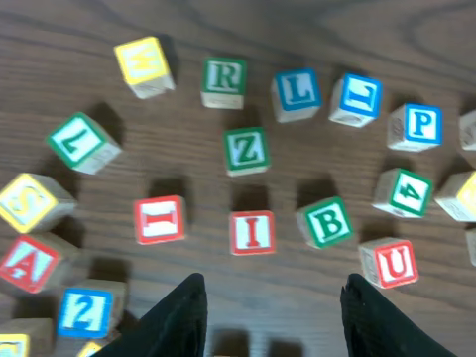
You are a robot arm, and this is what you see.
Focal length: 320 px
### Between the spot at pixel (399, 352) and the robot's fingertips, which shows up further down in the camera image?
The spot at pixel (399, 352) is further down in the camera image.

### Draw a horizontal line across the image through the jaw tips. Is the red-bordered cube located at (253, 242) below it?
No.

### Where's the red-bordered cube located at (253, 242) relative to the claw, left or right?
Easy: left.

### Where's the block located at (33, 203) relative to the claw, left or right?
Easy: left.

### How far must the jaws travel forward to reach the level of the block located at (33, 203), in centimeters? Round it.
11 centimeters from the fingertips.

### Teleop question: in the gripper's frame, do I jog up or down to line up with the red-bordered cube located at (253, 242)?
Shift down.

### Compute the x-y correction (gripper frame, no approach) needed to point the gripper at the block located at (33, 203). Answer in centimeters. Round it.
Move 16 centimeters left and 4 centimeters down.

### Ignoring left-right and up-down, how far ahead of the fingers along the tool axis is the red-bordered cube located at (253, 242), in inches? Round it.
4 inches more.

